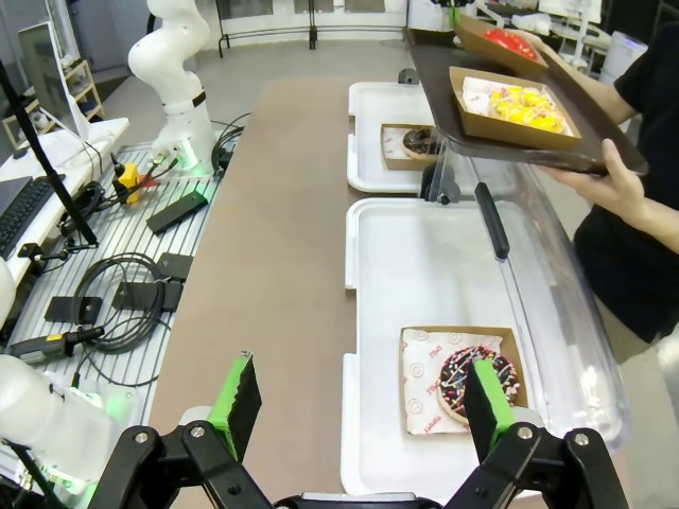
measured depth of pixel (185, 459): 9 centimetres
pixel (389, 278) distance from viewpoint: 54 centimetres
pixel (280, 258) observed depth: 58 centimetres
